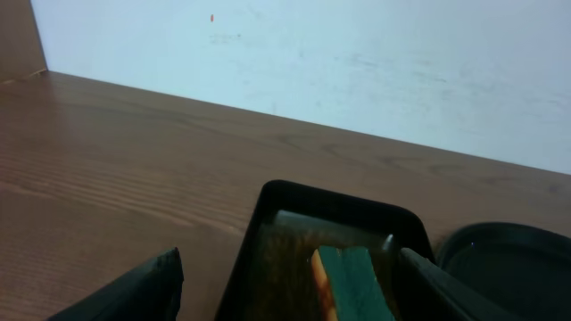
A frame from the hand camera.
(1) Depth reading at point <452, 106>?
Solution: roughly 0.556 m
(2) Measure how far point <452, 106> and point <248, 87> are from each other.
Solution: roughly 0.398 m
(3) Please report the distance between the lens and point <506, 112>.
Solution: roughly 0.554 m
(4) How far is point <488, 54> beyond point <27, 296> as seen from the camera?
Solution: roughly 0.281 m
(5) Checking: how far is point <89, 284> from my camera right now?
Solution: roughly 0.241 m
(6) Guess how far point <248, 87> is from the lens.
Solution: roughly 0.570 m
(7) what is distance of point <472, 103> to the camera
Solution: roughly 0.551 m
